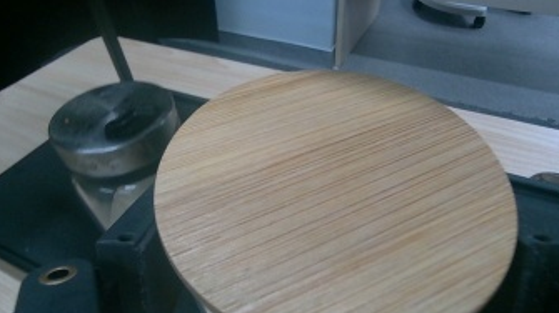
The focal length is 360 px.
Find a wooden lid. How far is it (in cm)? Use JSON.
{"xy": [334, 210], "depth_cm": 6.6}
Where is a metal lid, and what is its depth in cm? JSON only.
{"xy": [114, 130], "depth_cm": 14.5}
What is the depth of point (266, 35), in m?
1.598
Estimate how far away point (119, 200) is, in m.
0.158
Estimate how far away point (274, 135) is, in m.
0.078
